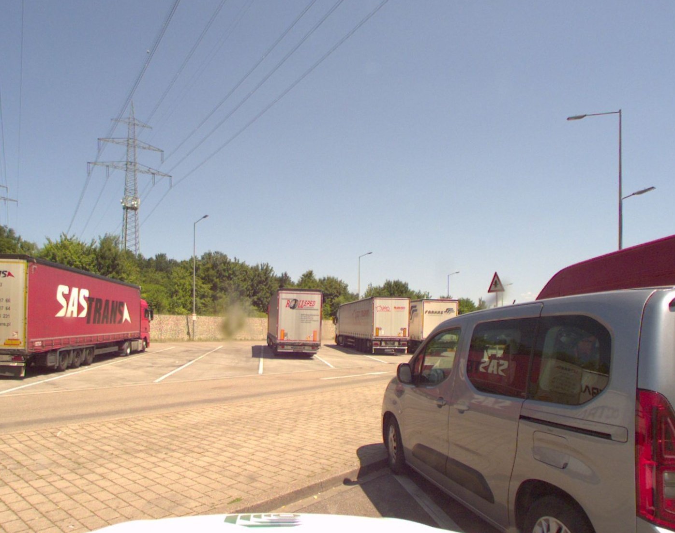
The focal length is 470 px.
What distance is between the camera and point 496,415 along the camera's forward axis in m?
3.17

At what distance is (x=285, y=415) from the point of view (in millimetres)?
7936

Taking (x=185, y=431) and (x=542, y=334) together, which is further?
(x=185, y=431)

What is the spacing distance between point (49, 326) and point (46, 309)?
62cm

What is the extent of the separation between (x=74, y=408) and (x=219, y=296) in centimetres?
4533

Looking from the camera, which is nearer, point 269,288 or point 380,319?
point 380,319

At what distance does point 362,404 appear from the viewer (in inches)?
366

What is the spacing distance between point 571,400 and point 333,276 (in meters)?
74.0

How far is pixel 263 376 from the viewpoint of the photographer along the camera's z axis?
16.8 meters

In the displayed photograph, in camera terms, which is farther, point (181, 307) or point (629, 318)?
point (181, 307)

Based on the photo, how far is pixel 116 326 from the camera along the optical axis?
22.1 m

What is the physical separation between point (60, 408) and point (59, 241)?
3922 centimetres

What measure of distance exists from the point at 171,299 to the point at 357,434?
4504cm

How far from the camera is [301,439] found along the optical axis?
20.1ft

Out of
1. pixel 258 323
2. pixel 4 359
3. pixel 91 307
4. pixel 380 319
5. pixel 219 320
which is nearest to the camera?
pixel 4 359

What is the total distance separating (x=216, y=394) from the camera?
1112 centimetres

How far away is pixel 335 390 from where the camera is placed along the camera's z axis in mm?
11385

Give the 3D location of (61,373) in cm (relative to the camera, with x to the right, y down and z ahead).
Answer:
(-1022, 378, 1552)

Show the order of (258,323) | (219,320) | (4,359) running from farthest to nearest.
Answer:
1. (258,323)
2. (219,320)
3. (4,359)

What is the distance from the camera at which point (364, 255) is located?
7116 centimetres

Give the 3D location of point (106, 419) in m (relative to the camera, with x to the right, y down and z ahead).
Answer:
(-4.10, 2.62, 7.47)

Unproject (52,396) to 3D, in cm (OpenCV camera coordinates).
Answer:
(-718, 315, 1042)

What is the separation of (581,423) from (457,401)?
139 cm
